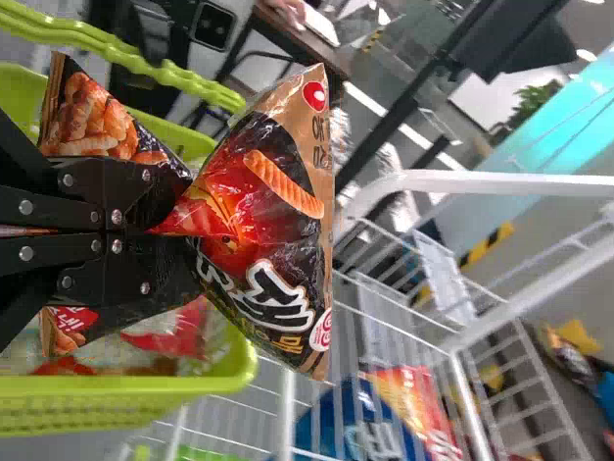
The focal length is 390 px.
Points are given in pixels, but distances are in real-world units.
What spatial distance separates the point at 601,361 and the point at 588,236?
1.530 ft

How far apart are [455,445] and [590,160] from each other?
1599 mm

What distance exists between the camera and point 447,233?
224.0 cm

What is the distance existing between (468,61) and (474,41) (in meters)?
0.072

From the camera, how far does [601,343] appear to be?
1374 mm

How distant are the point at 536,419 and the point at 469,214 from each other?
1.370 metres

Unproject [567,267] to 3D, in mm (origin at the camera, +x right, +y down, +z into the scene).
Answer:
(286, 40, 415)

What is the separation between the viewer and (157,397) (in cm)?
32.1

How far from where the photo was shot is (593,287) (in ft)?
4.547

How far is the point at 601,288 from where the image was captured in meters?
1.368

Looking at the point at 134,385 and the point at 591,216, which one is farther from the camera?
the point at 591,216

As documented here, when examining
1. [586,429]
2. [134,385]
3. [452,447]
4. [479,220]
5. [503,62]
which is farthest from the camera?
[479,220]

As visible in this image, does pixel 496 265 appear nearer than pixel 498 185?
No

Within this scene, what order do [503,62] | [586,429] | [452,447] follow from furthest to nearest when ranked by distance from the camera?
[503,62], [586,429], [452,447]

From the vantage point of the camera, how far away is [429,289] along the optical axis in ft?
7.148

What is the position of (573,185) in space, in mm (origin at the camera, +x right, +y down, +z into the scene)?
(246, -41, 349)

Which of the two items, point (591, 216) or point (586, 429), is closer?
point (586, 429)

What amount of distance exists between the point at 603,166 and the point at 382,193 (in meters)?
1.636

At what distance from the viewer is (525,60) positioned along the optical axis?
5.065 feet

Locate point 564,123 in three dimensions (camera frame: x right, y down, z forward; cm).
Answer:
(117.3, -49.0, 172.1)

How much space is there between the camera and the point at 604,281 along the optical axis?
1.364 metres

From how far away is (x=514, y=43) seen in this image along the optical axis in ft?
4.664

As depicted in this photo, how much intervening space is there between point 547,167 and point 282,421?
186.3cm
